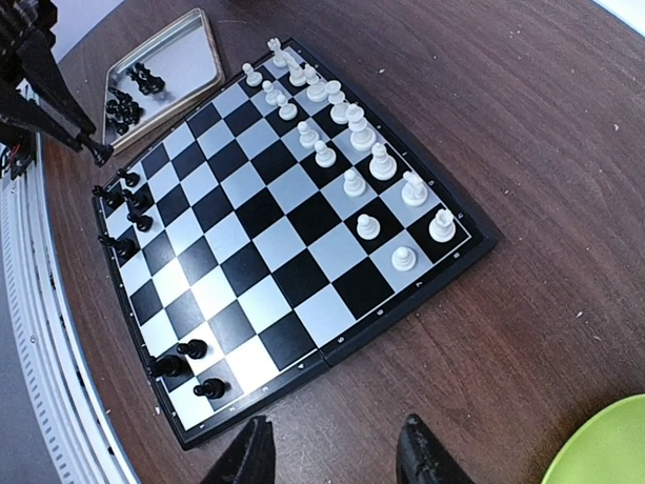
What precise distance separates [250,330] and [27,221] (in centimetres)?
41.7

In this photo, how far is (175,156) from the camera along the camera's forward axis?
0.317m

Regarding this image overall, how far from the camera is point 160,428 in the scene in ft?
0.857

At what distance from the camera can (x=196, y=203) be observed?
0.293 meters

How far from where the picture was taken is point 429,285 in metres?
0.226

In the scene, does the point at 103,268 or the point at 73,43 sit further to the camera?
the point at 73,43

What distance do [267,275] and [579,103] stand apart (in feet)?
1.006

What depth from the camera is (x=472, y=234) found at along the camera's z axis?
8.91 inches

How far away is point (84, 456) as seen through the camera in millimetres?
270

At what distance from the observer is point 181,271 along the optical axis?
27.7cm

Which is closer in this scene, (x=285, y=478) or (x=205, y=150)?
(x=285, y=478)

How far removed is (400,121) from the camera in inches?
11.17

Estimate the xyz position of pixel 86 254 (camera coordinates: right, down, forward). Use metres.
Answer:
(-0.263, 0.014, 0.340)

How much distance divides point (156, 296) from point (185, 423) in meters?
0.108

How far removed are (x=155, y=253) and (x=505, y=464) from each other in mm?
323

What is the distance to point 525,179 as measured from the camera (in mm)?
243

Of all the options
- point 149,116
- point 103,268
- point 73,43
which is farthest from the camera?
point 73,43

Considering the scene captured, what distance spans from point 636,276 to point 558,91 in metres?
0.174

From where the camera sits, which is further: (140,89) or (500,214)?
(140,89)

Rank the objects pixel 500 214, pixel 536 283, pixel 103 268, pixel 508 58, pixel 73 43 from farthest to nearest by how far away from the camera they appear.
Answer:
1. pixel 73 43
2. pixel 103 268
3. pixel 508 58
4. pixel 500 214
5. pixel 536 283

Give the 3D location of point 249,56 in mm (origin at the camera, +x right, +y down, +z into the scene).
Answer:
(-81, -206, 356)

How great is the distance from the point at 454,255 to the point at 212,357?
188mm

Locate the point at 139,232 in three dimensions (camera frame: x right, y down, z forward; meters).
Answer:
(-0.170, -0.009, 0.303)
